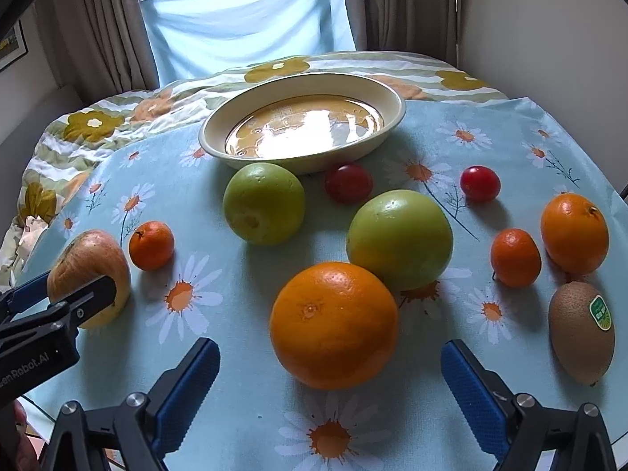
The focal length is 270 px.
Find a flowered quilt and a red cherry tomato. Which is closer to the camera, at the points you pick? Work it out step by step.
Flowered quilt: pixel (385, 449), depth ≈ 10.8 cm
Red cherry tomato: pixel (348, 184), depth ≈ 17.8 cm
Depths: 10.8 < 17.8
Closer: flowered quilt
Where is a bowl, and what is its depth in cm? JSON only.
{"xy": [306, 121], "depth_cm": 25.7}
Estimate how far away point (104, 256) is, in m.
0.133
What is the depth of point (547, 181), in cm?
19.9
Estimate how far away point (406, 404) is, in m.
0.120
